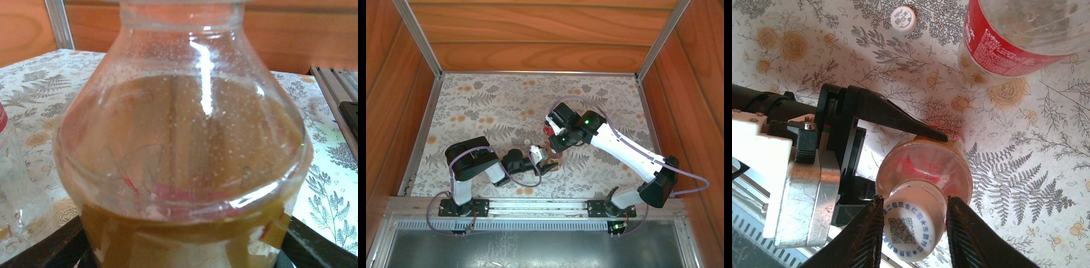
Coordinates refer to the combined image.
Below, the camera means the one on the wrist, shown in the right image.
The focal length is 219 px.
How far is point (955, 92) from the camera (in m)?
0.27
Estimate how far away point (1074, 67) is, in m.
0.24
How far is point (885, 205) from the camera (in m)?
0.10
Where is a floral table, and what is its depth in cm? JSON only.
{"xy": [1046, 183], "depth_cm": 26.2}
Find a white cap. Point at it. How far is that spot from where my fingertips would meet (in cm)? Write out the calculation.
Where the fingertips would meet: pixel (916, 208), depth ~ 9.6 cm
White cap: pixel (910, 227), depth ~ 9.4 cm
Forward = object depth - fingertip depth = 9.4 - 9.6 = -0.2 cm
Right of the fingertips ~ -0.3 cm
Down from the fingertips ~ 0.8 cm
Distance = sqrt(forward**2 + right**2 + down**2) = sqrt((-0.2)**2 + (-0.3)**2 + 0.8**2) = 0.9 cm
